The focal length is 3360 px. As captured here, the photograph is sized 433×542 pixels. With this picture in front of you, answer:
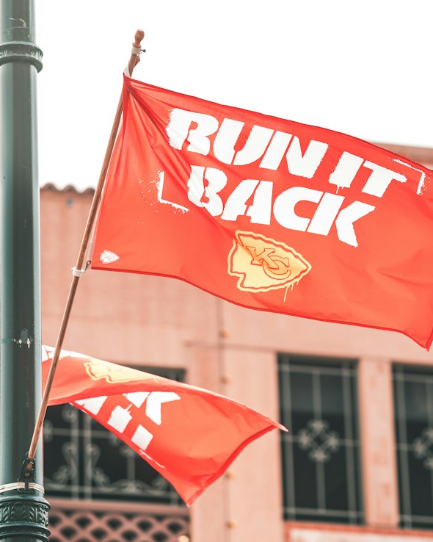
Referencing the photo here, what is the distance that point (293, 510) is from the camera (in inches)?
1483

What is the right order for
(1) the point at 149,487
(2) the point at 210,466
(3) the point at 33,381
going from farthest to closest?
(1) the point at 149,487, (2) the point at 210,466, (3) the point at 33,381

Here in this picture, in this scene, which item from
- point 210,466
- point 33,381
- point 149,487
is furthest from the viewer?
point 149,487

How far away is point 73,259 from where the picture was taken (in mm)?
38039

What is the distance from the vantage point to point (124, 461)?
122ft

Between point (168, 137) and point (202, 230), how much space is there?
508mm

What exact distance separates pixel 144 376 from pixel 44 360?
104cm

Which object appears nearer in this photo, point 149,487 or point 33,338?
point 33,338

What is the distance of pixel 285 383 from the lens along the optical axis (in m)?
38.6

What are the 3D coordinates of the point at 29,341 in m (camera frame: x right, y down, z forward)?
(-0.86, 0.32, 15.44)

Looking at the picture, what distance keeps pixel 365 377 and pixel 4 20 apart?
22.8 meters

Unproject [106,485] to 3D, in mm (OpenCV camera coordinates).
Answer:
(-1200, 2349, 36846)

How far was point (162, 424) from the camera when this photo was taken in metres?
20.5

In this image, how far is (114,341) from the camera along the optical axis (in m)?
37.6

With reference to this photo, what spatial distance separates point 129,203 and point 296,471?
2131cm

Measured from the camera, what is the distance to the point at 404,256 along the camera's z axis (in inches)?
703

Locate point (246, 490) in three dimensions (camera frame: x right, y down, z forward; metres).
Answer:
(0.33, 2.42, 37.13)

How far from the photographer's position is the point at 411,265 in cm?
1786

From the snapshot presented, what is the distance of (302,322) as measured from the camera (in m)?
39.2

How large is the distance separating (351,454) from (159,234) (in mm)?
21736

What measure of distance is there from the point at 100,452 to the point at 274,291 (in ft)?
64.7

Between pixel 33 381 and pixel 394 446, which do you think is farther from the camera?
pixel 394 446

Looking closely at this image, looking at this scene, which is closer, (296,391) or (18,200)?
(18,200)
